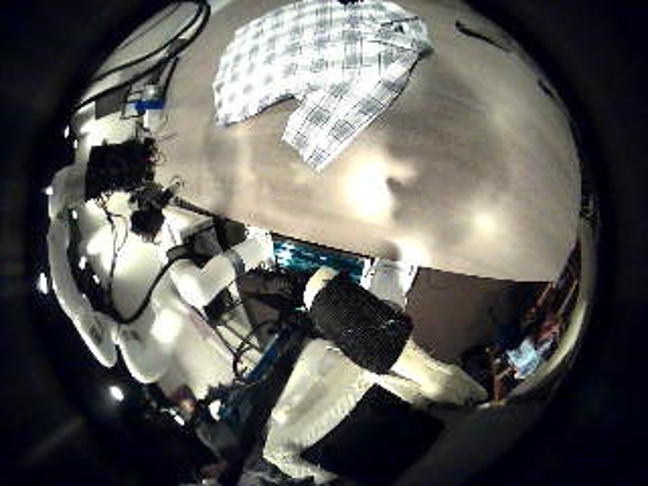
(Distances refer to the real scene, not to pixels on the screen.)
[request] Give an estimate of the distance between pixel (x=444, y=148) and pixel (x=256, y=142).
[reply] About 0.387 m apart.
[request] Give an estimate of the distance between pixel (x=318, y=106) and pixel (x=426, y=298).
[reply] About 1.451 m apart.
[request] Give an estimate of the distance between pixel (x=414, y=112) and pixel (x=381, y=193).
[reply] About 0.153 m apart.
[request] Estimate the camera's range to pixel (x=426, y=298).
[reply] Estimated at 1.075 m.
